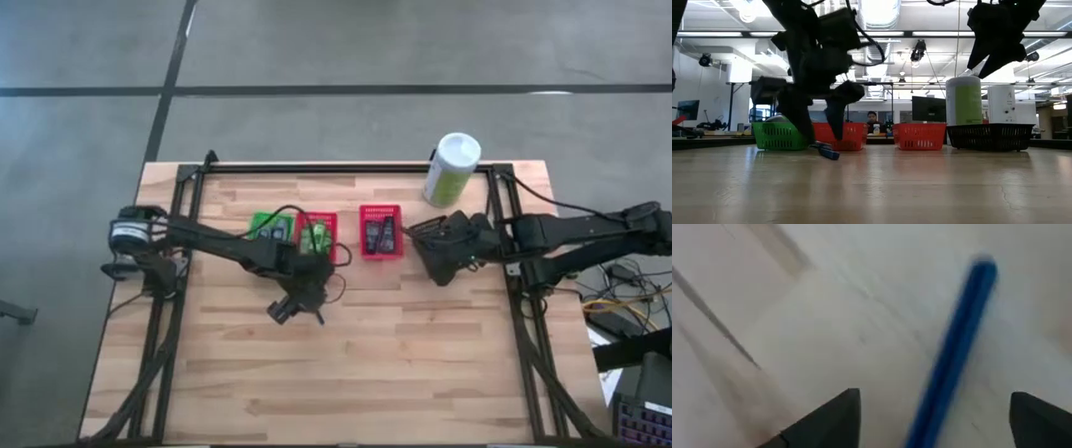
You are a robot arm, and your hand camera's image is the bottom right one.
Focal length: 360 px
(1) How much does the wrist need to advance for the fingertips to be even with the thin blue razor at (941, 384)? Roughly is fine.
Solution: Along where the gripper points, the separation between its tips and the thin blue razor at (941, 384) is 2 centimeters.
